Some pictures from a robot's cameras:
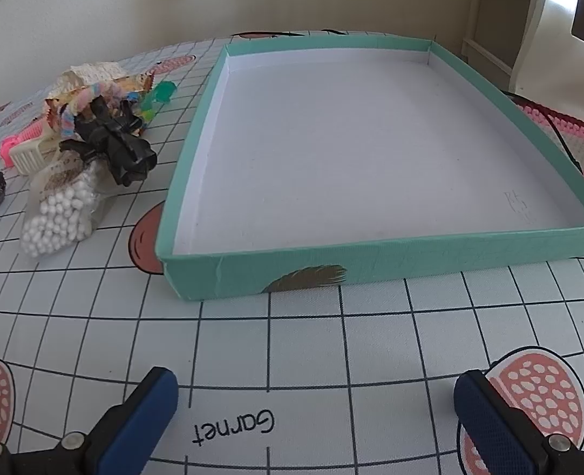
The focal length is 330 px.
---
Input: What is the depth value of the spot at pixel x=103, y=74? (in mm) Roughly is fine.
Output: 304 millimetres
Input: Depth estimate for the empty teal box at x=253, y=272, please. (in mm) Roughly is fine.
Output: 118 millimetres
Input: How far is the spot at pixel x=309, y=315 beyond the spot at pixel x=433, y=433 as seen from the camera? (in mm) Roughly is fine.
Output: 35 millimetres
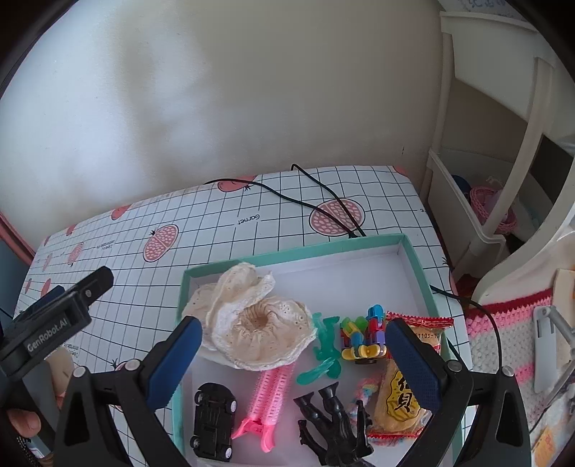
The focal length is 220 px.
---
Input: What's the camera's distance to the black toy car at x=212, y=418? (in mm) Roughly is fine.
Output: 126 millimetres
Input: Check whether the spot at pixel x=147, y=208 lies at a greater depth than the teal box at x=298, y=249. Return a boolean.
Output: true
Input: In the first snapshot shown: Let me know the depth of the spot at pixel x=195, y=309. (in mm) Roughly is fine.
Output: 130 millimetres
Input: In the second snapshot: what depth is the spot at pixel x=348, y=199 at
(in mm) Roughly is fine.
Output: 272 millimetres
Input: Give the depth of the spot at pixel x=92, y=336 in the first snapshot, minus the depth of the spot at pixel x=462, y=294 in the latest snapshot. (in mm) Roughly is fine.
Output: -147 millimetres
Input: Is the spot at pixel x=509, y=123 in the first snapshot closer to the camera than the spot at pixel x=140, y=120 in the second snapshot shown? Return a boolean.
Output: true
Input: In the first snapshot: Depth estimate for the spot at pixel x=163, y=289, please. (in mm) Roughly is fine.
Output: 137 millimetres
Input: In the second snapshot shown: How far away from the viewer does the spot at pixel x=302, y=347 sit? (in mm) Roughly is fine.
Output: 141 millimetres
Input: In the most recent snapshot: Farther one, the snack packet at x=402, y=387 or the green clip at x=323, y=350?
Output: the green clip
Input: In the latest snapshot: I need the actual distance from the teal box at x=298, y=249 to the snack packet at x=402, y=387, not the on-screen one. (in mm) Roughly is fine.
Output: 145 millimetres
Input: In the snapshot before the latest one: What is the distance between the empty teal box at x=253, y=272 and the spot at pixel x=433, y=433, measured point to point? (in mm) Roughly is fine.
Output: 86 millimetres
